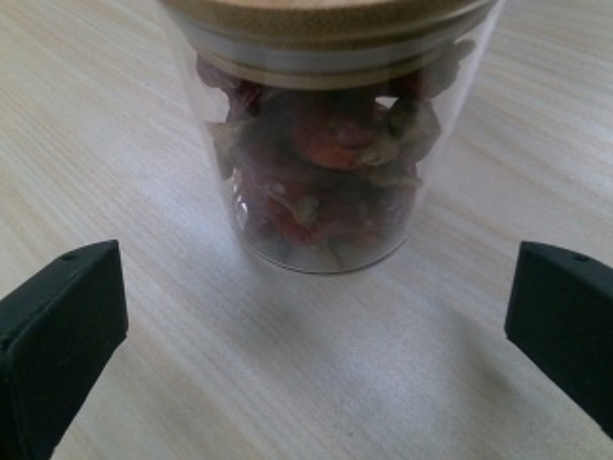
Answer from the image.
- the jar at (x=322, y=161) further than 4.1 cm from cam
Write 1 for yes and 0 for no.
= 1
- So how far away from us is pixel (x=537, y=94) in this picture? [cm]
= 16.0
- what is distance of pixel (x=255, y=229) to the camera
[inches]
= 4.6
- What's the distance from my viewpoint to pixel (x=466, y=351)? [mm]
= 113
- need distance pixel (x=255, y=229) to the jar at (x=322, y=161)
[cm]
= 3.9
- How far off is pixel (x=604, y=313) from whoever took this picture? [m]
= 0.071
